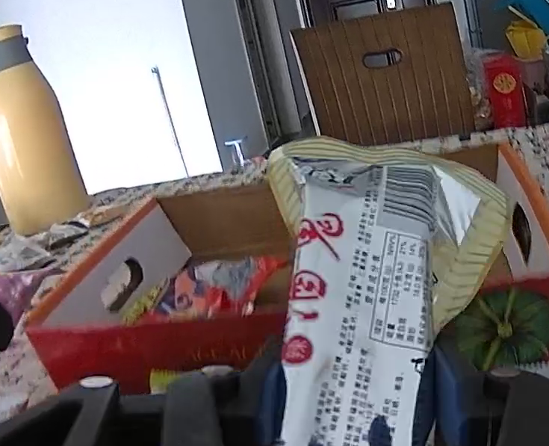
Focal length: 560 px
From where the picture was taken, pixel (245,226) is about 19.9 inches away.
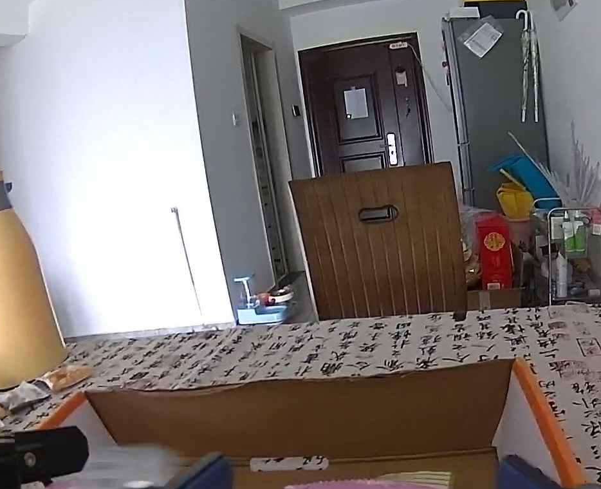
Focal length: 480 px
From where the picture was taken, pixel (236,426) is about 12.3 inches away.
